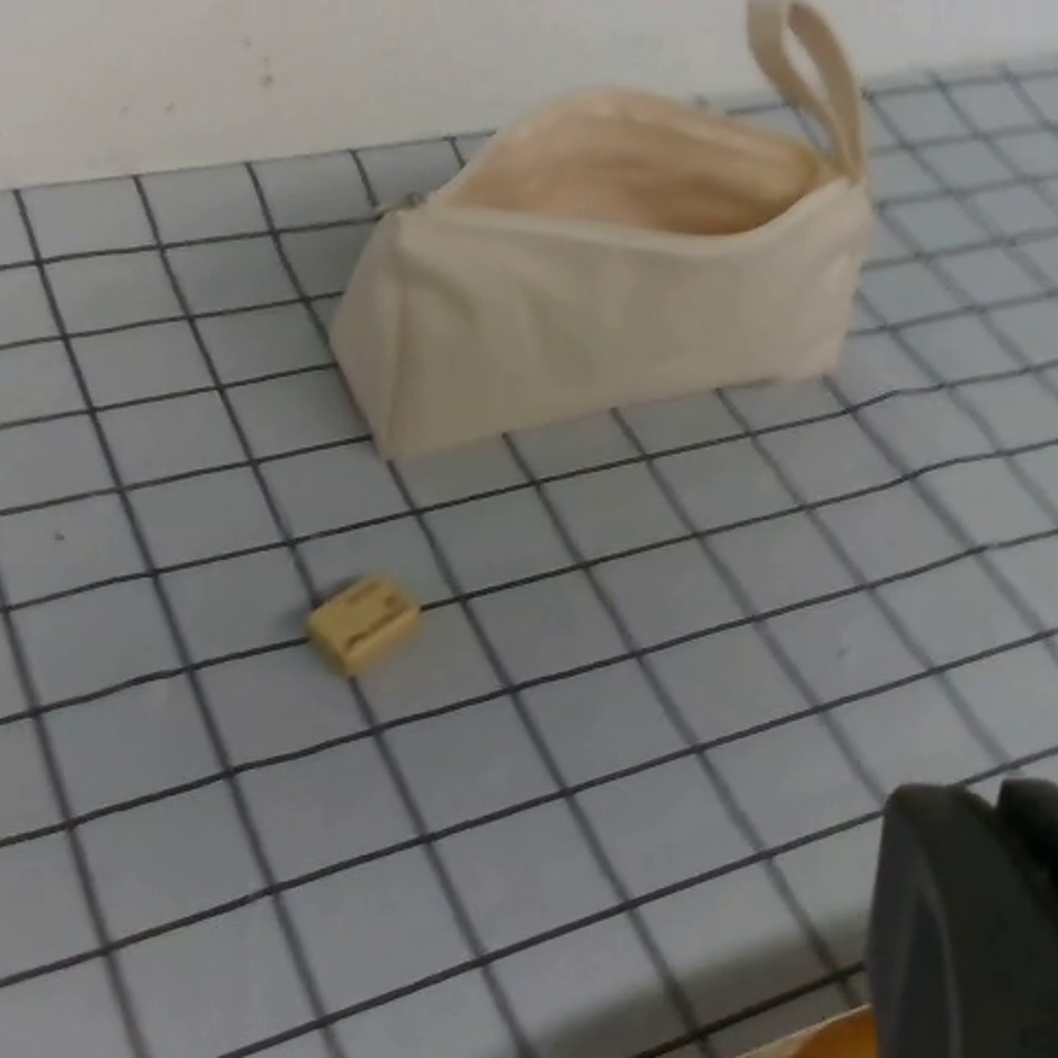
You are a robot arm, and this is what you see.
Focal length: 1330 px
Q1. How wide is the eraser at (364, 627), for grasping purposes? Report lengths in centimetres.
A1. 2.7 cm

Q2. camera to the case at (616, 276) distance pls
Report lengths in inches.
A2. 18.3 in

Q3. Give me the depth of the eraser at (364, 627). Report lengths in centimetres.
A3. 45.0 cm

